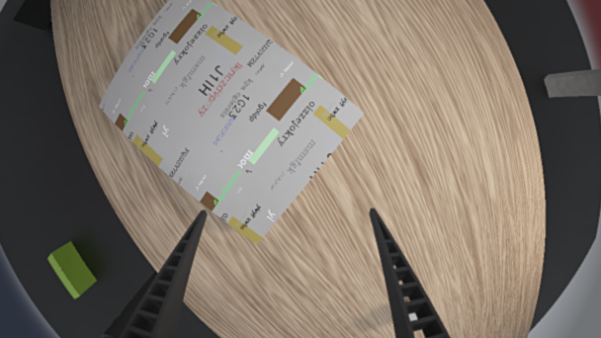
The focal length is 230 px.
Operator: Which of the two, the spot at column 510, row 40 or the spot at column 230, row 223, is further from the camera? Use a full sentence.
Robot: In this photo, of the spot at column 510, row 40 and the spot at column 230, row 223, the more distant one is the spot at column 510, row 40.
Operator: So how far away from us is the book at column 226, row 112 in this picture? (in centimetres) Use a full sentence.
Robot: The camera is separated from the book at column 226, row 112 by 17.6 cm.
Operator: Compare the spot at column 296, row 310 with the spot at column 251, row 211: which one is closer to the camera? Use a full sentence.
Robot: Depth-wise, of the spot at column 296, row 310 and the spot at column 251, row 211, the nearer is the spot at column 251, row 211.
Operator: Estimate how far from the lens the spot at column 388, row 71 is. (in centimetres) Use a full sentence.
Robot: The photo places the spot at column 388, row 71 at a depth of 20.2 cm.
Operator: depth from camera for the spot at column 240, row 177
(in centimetres) Use a full sentence.
Robot: The range from the camera to the spot at column 240, row 177 is 18.5 cm.
Operator: How far is the spot at column 246, row 220 from where the picture was taken? (in centimetres) Use a full sentence.
Robot: The z-distance from the camera to the spot at column 246, row 220 is 19.1 cm.
